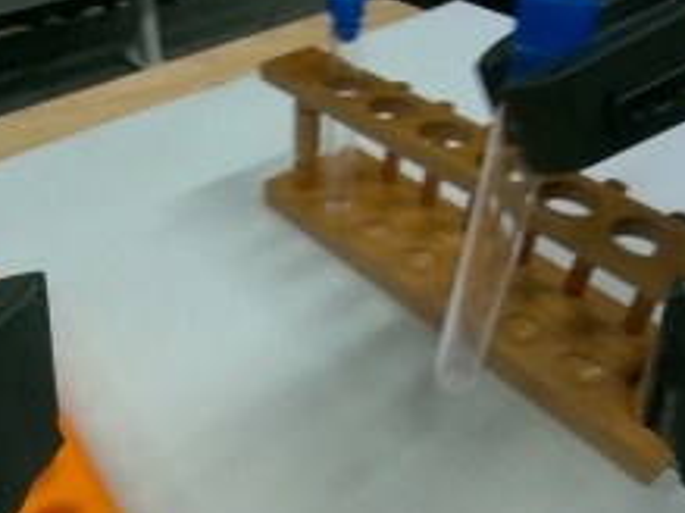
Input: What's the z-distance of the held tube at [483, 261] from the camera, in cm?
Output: 17.3 cm.
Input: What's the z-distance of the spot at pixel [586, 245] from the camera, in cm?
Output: 24.1 cm.
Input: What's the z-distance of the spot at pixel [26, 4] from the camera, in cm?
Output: 163.6 cm.
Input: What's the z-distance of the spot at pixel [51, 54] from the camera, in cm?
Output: 201.2 cm.
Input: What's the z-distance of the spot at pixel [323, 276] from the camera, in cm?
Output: 34.7 cm.
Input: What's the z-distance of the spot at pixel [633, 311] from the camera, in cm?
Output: 30.0 cm.
